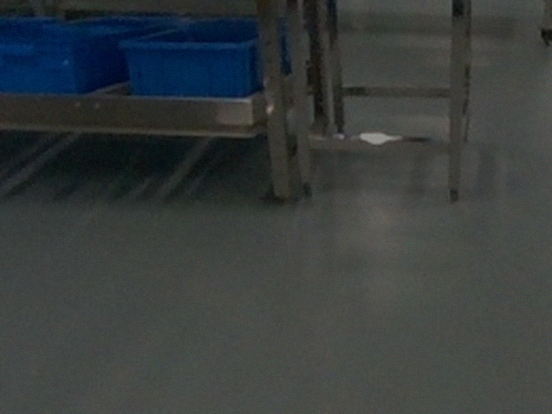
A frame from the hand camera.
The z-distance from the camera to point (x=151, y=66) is 2.5 metres.
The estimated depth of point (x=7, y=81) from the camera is 2.7 metres.
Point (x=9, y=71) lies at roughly 2.7 metres from the camera.
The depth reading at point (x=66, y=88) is 2.7 metres.
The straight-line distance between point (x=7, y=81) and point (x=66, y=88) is 0.2 metres.
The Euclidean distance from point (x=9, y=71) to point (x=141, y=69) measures 0.4 metres.
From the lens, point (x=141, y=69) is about 2.5 metres away.
